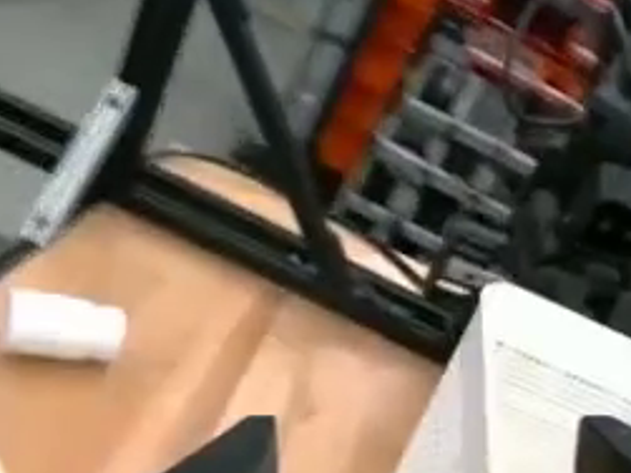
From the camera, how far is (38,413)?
47.7cm

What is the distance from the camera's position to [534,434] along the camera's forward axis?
0.377 meters

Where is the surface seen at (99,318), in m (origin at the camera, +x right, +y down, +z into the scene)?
(-0.138, 0.053, 0.521)

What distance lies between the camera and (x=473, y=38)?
2.144 m

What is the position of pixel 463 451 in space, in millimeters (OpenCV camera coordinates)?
(52, 76, 279)

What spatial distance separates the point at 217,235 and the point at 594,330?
16.42 inches

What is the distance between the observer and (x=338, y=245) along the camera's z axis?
708mm

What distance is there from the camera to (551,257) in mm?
473

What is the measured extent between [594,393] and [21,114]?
0.581m

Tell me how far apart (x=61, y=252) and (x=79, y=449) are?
20.2cm

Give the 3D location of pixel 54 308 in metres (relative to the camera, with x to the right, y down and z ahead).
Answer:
(-0.162, 0.045, 0.509)

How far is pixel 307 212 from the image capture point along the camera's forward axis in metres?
0.699

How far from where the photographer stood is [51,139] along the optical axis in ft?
2.412

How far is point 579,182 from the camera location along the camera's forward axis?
518 millimetres

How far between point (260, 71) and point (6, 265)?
0.251 metres

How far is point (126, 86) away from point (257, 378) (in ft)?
0.850

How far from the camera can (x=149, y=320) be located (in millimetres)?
597
